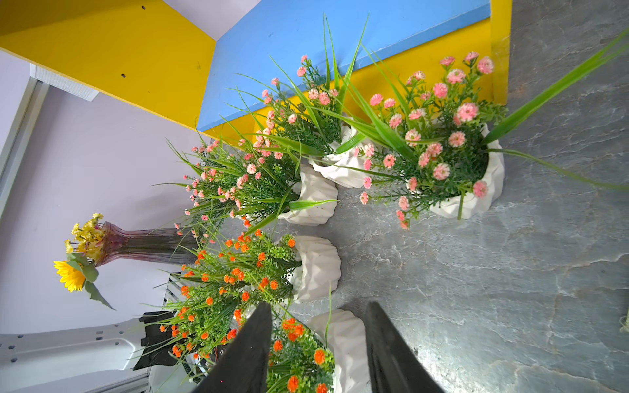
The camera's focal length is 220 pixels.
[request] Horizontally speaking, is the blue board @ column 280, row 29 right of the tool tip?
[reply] No.
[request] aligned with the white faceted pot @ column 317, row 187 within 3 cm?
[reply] No.
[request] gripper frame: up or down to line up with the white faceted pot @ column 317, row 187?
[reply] Down.
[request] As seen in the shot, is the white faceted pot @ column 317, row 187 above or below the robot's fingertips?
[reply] Above.
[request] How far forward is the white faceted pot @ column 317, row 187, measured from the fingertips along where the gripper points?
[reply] 23.9 cm.
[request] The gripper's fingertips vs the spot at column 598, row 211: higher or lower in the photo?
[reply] Lower.
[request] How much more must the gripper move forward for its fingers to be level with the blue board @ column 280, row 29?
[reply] 31.4 cm.
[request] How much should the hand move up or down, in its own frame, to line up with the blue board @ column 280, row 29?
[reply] Up 14.0 cm.
